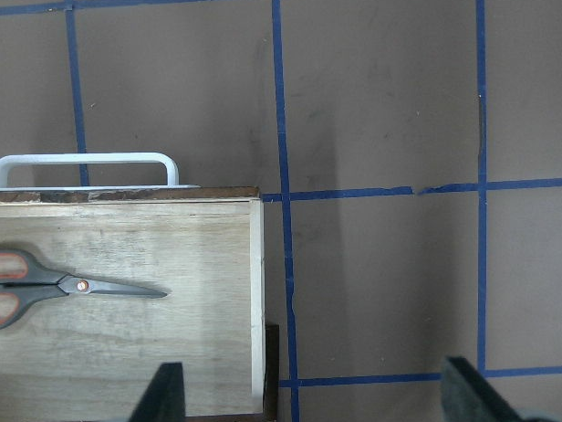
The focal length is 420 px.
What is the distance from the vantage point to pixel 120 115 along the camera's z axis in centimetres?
50.5

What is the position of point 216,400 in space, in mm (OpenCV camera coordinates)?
(-63, 187, 416)

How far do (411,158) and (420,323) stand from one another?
8.09 inches

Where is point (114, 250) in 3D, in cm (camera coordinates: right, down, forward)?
(-16.1, 3.8, 40.9)

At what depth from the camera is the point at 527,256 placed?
0.516 m

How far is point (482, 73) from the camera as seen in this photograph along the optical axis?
49.4 cm

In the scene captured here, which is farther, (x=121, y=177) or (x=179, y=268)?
(x=121, y=177)

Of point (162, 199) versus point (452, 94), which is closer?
point (162, 199)

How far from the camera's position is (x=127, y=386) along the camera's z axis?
1.368 ft

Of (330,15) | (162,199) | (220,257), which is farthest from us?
(330,15)

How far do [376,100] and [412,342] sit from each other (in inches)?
11.84

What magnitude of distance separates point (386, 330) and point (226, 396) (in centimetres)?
21.9

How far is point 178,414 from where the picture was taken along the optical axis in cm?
13.6

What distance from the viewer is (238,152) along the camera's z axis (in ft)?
1.665

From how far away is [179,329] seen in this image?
16.23 inches

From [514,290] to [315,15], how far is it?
16.19 inches

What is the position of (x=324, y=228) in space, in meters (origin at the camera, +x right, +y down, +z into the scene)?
(0.053, 0.022, 0.515)

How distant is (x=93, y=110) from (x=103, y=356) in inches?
11.15

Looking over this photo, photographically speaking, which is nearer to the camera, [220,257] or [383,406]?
[220,257]

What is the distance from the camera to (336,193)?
0.511 metres

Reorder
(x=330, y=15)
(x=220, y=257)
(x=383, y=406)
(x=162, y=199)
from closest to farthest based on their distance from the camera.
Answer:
(x=162, y=199)
(x=220, y=257)
(x=330, y=15)
(x=383, y=406)

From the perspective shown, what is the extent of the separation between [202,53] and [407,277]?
0.366 meters

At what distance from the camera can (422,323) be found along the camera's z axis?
0.526m
